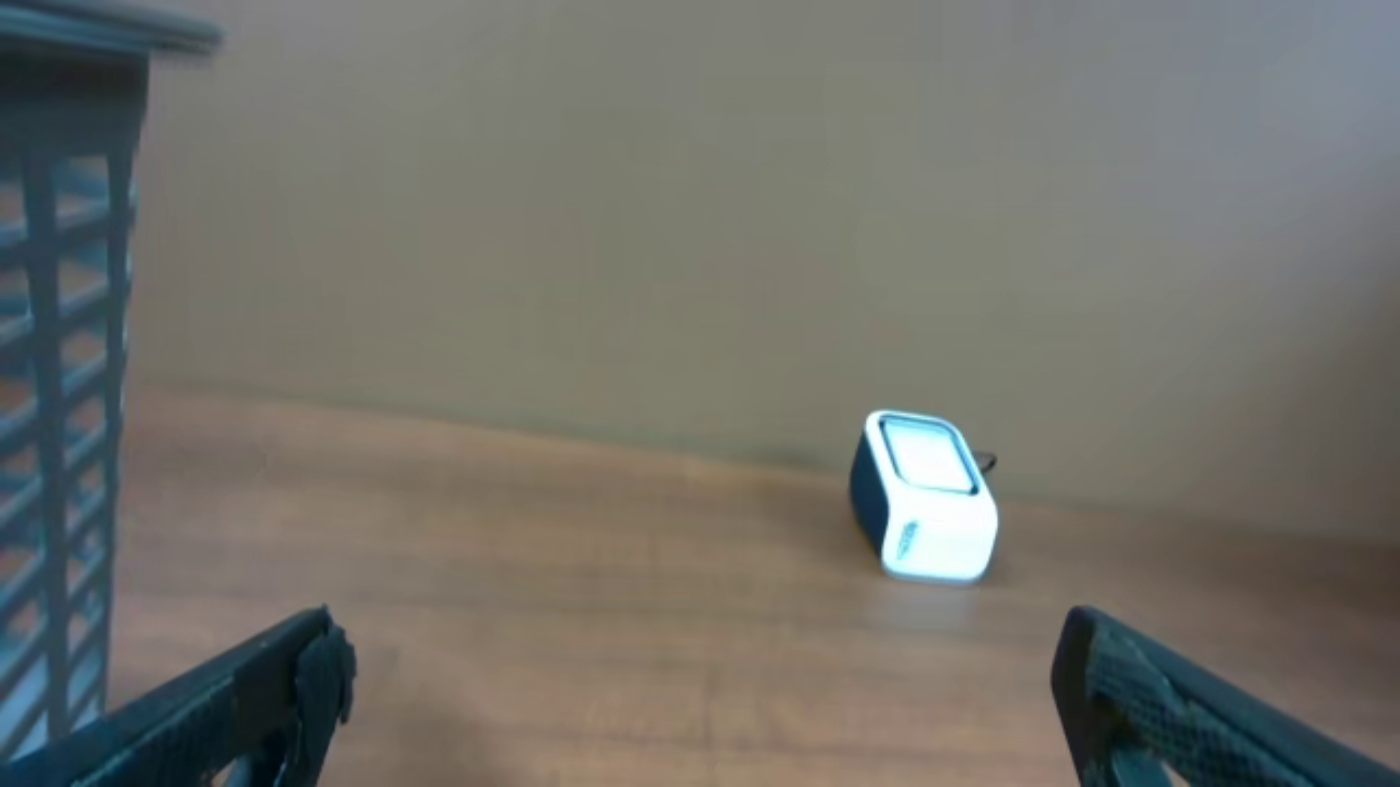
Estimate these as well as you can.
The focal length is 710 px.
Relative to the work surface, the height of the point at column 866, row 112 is 32.5 centimeters.
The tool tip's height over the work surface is 21.8 centimeters.
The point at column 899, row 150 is 30.1 centimeters above the work surface.
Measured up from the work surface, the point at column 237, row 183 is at 17.8 centimeters.
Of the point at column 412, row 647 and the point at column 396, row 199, the point at column 412, row 647 is lower.
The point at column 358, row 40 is 29.9 centimeters above the work surface.
